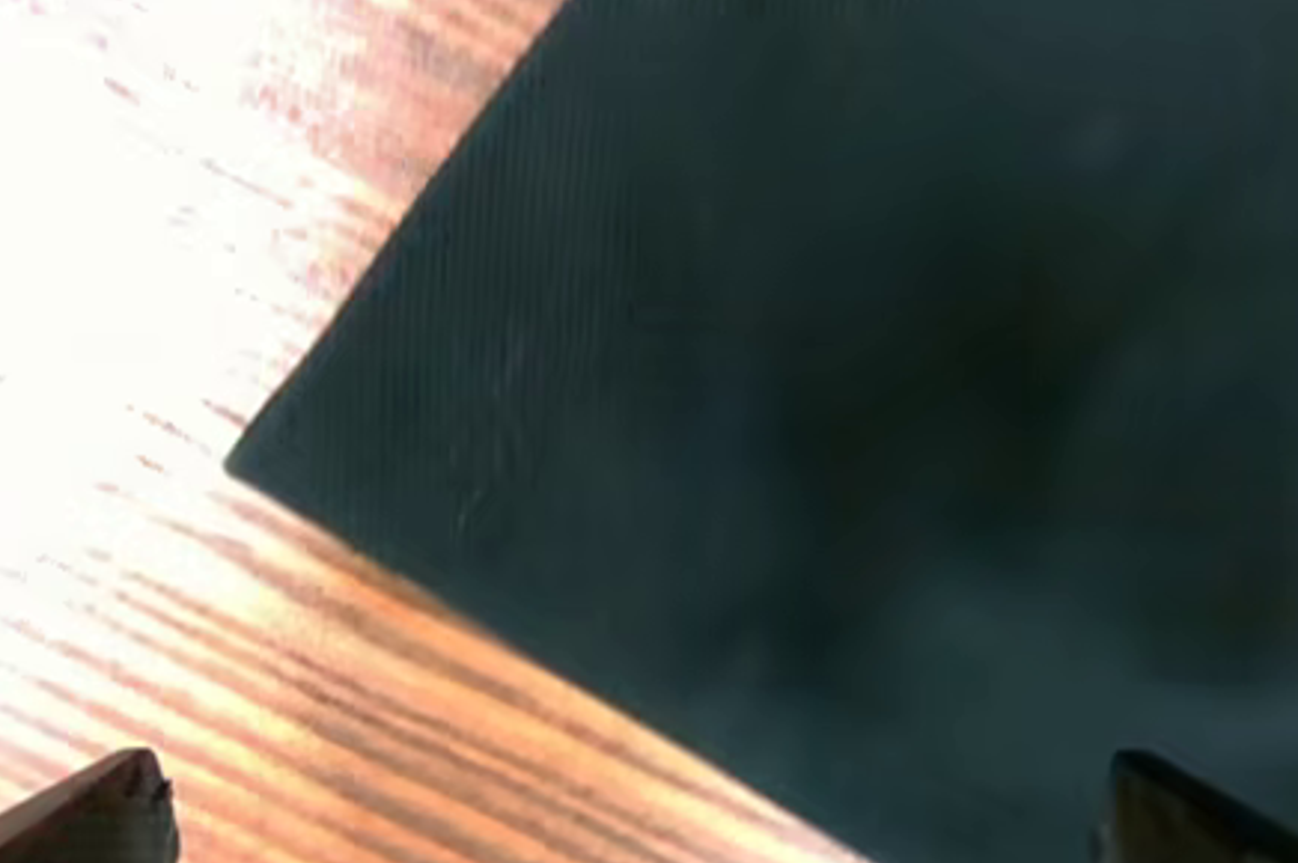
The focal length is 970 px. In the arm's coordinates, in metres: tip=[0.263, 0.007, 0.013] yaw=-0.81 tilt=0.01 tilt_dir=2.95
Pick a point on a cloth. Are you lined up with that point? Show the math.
Cloth: at (948, 370)
Spot straight below the gripper: (636, 639)
Gap right in the picture ~ 0.032 m
Gap up in the picture ~ 0.035 m
Picture right, in the arm's axes = (cos(yaw), sin(yaw)) = (cos(-0.81), sin(-0.81)) = (0.689, -0.724)
Picture up, in the arm's axes = (-sin(yaw), cos(yaw)) = (0.724, 0.689)
Move = gap right * picture right + gap up * picture up = 0.032 * (0.689, -0.724) + 0.035 * (0.724, 0.689) = (0.047, 0.001) m
Target = tip + move = (0.263, 0.007) + (0.047, 0.001) = (0.310, 0.008) m
Length of the move = sqrt(0.047**2 + 0.001**2) = 0.047 m
Lined up (within 0.02 m)? 0.047 >= 0.02, so no
